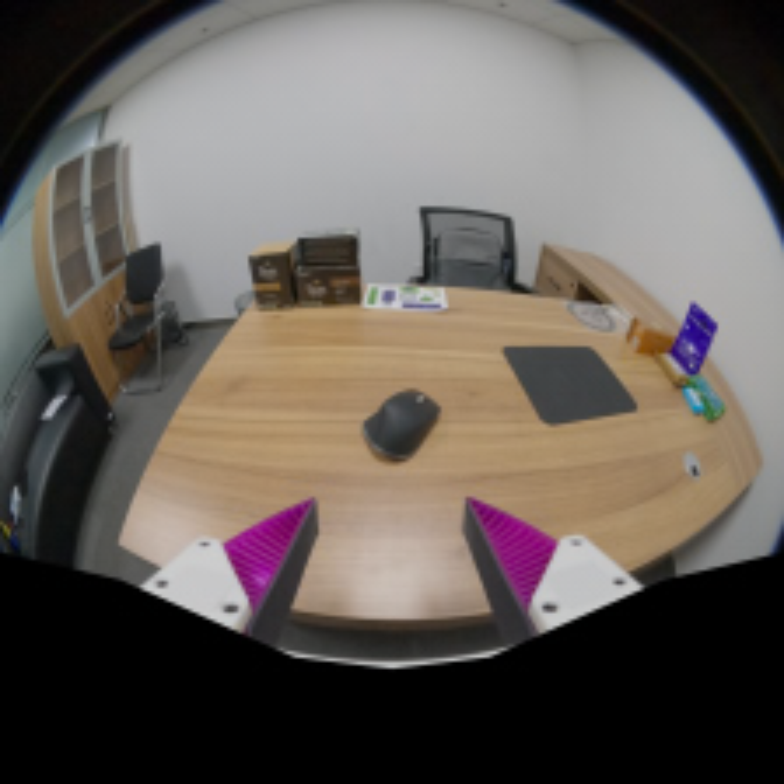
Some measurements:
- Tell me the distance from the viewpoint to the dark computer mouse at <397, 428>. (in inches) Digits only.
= 14.7
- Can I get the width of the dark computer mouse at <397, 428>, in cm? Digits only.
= 7.3
